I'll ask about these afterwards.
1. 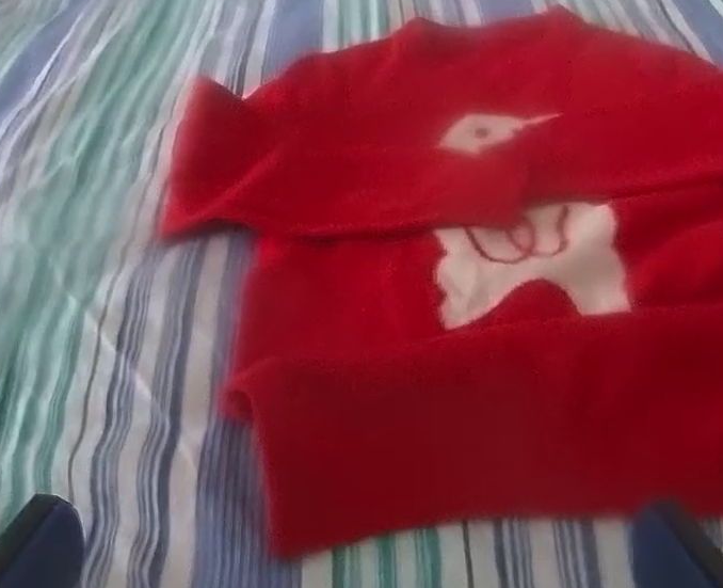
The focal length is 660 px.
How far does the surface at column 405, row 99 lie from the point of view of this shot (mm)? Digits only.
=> 485
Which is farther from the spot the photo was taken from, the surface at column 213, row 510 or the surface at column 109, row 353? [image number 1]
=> surface at column 109, row 353
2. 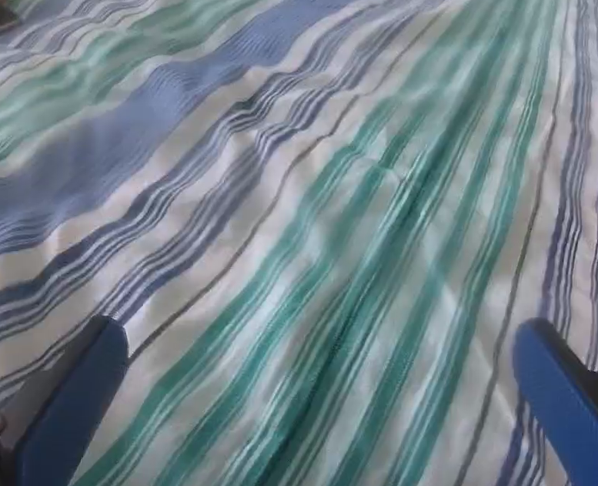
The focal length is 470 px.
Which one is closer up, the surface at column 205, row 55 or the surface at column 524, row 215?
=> surface at column 524, row 215
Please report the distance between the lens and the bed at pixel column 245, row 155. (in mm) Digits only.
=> 231
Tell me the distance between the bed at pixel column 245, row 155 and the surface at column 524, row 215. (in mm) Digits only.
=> 146
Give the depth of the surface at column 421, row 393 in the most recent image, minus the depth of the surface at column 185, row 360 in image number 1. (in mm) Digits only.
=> -194
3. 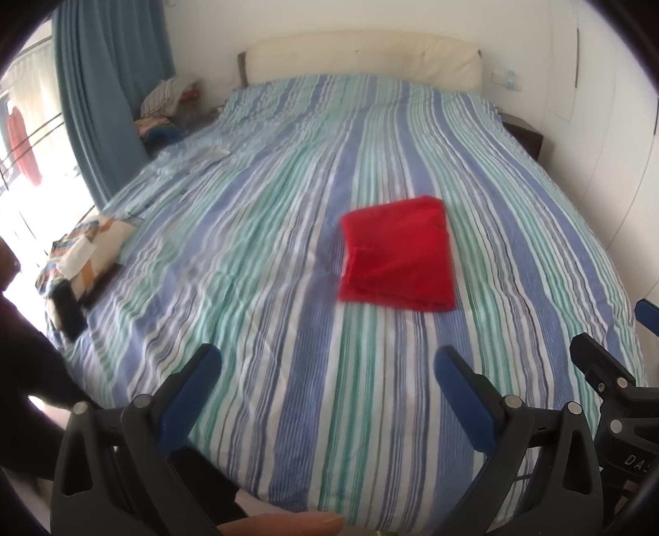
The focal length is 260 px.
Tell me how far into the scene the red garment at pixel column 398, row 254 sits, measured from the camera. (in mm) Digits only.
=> 405
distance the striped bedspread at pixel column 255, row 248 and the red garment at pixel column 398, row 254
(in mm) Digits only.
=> 265
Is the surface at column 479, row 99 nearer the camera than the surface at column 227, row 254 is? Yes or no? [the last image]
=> no
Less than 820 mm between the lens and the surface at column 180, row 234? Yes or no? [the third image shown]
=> yes
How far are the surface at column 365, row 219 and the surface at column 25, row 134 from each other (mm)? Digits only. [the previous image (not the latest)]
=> 187
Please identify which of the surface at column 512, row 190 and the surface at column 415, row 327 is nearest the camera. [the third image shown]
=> surface at column 415, row 327
